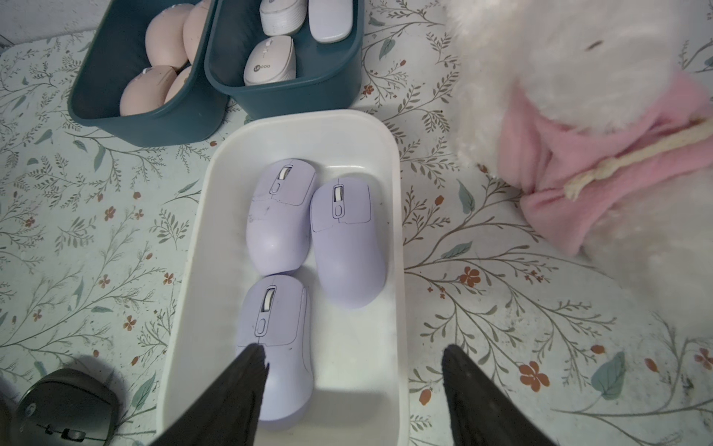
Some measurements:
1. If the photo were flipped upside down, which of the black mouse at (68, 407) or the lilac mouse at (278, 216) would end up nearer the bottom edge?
the lilac mouse
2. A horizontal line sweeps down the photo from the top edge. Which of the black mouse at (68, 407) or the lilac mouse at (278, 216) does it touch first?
the lilac mouse
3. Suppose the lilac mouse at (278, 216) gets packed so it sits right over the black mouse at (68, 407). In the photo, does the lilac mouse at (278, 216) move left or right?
left
